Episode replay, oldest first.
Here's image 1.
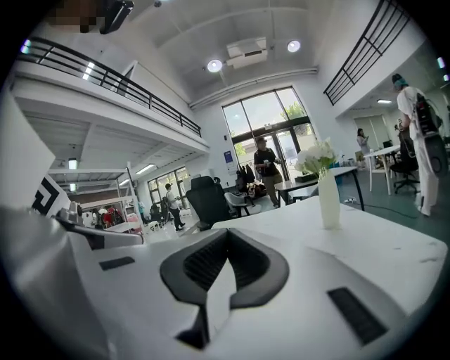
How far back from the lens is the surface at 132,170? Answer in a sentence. The camera is separated from the surface at 132,170 by 3.5 metres.
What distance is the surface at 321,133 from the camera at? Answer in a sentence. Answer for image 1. The surface at 321,133 appears at a camera distance of 3.1 metres.
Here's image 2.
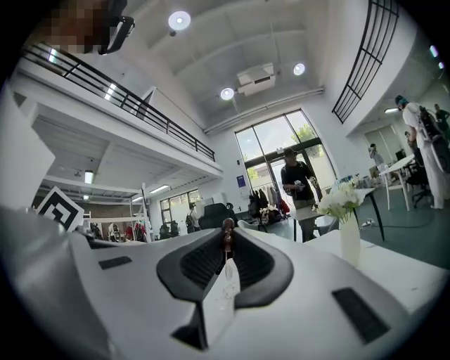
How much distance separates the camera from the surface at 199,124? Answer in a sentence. The depth at the surface at 199,124 is 4.7 metres.
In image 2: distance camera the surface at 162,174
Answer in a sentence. Measured from the camera, the surface at 162,174 is 3.3 metres away.
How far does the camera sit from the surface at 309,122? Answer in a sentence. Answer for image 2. The surface at 309,122 has a depth from the camera of 3.8 metres.
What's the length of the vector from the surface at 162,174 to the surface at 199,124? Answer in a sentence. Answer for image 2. The distance of the surface at 162,174 from the surface at 199,124 is about 2.9 metres.
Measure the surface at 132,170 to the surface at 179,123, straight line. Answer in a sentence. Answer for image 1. A string stretched from the surface at 132,170 to the surface at 179,123 would measure 2.7 metres.
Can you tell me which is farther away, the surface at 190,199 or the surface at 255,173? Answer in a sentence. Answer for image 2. Of the two, the surface at 190,199 and the surface at 255,173, the farther is the surface at 190,199.
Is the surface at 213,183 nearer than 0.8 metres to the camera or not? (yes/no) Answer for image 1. No
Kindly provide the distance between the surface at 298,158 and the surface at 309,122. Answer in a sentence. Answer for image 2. In the real scene, the surface at 298,158 and the surface at 309,122 are separated by 1.9 metres, point to point.
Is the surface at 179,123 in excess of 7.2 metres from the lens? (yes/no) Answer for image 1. No
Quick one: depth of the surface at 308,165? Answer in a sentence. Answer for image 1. The surface at 308,165 lies at roughly 0.3 metres from the camera.
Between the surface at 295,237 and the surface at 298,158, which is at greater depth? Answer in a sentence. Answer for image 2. In terms of distance to the camera, between the surface at 295,237 and the surface at 298,158 the larger belongs to the surface at 298,158.
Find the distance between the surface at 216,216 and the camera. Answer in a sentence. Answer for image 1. The camera sees the surface at 216,216 at a depth of 1.4 metres.
